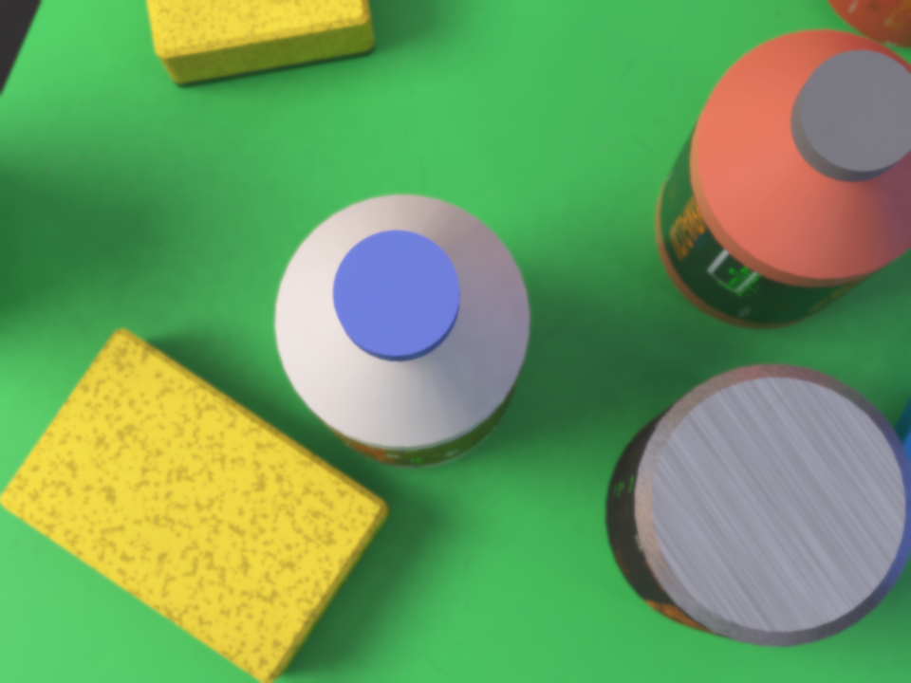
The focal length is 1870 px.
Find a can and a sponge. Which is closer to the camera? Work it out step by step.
Can: pixel (763, 507), depth: about 48.6 cm
Sponge: pixel (195, 507), depth: about 56.2 cm
Depths: 48.6 < 56.2
Closer to the camera: can
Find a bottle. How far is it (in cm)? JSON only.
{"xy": [791, 180], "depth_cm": 47.4}
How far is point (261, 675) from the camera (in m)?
0.556
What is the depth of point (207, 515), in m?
0.562
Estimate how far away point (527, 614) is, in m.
0.591
